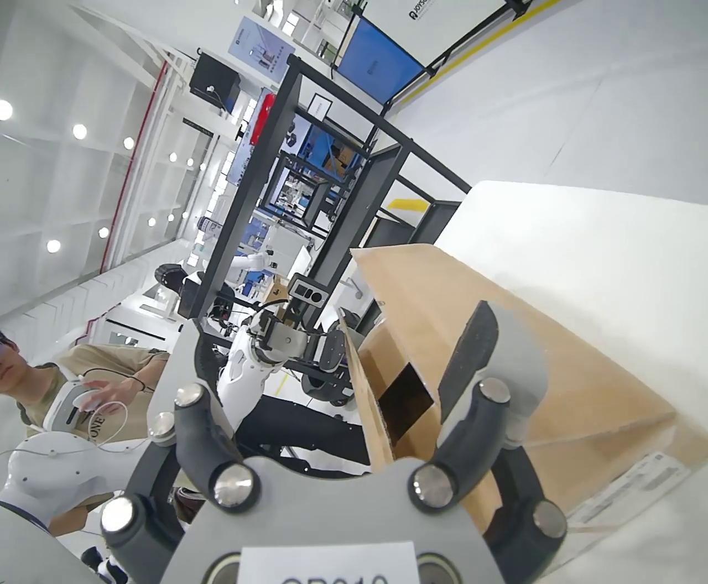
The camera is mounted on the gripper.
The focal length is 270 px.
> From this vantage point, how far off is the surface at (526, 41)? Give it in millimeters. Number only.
1422
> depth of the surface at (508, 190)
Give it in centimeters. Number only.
51.2
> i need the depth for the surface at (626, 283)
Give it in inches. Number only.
11.4
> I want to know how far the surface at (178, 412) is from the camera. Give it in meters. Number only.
0.073
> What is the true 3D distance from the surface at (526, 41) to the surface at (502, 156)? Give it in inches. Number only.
34.4
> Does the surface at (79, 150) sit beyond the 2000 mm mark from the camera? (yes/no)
Yes.
